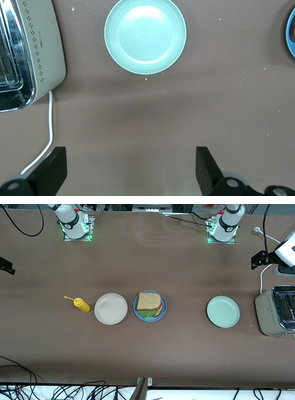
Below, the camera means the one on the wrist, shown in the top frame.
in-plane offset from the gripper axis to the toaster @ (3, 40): 24 centimetres left / 9 centimetres up
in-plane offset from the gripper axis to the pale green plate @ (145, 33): 1 centimetre right / 11 centimetres up
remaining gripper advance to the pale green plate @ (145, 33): 39 centimetres
